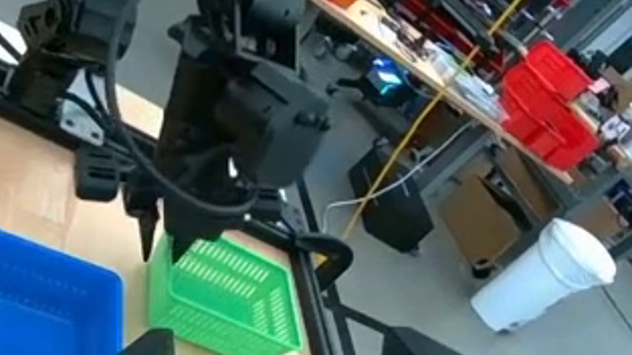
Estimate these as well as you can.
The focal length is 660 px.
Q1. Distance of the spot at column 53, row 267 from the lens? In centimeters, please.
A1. 45.2 centimeters

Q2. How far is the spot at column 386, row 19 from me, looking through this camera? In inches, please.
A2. 109.2 inches

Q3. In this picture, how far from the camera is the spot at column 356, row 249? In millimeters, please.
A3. 2761 millimeters

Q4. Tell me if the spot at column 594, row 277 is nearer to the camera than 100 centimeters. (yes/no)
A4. No

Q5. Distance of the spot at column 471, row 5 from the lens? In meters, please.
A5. 3.752 meters

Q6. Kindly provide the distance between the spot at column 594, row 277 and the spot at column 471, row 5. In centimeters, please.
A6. 164.5 centimeters

